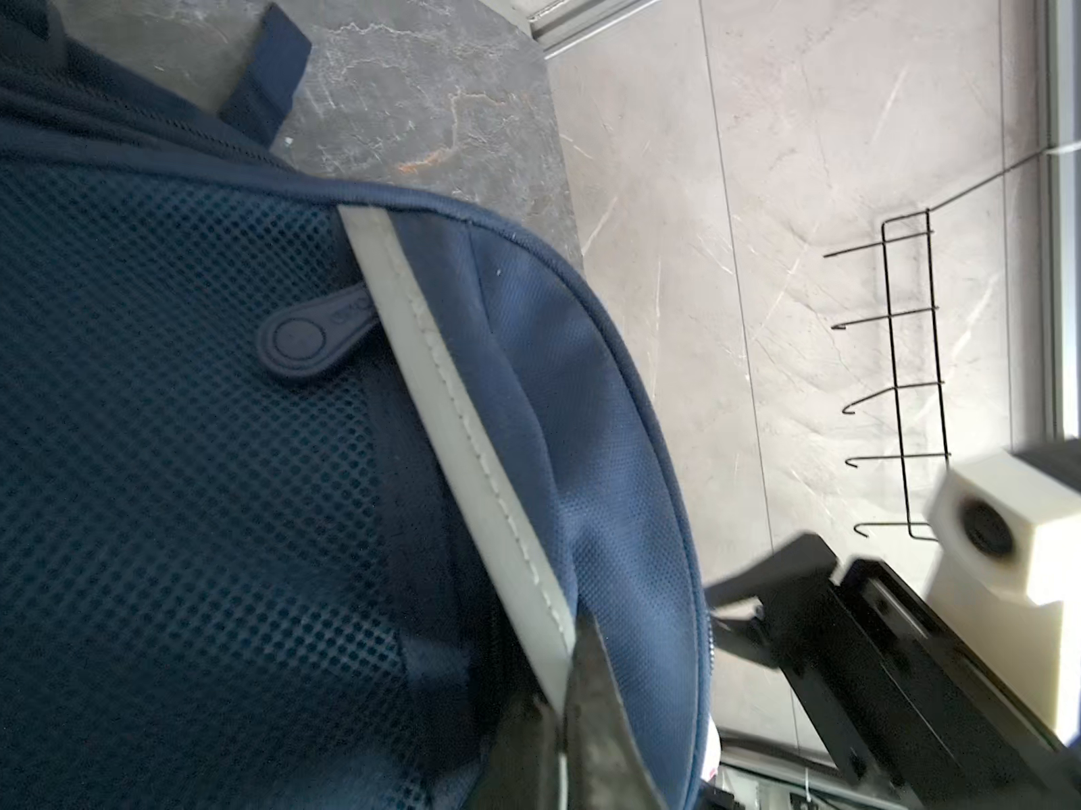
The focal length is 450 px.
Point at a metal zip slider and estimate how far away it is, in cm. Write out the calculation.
Location: (315, 333)
Edges: (305, 301), (330, 369)
Apparent size = √((330 - 305)² + (369 - 301)²) = 72 px
Physical size ≈ 1.4 cm
Depth = focal length · physical size / apparent size = 450 · 1.4 / 72 = 8.8 cm
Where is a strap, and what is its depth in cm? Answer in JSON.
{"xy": [261, 102], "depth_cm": 24.5}
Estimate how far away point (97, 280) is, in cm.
8.1
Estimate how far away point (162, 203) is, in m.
0.087
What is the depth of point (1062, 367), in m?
0.454
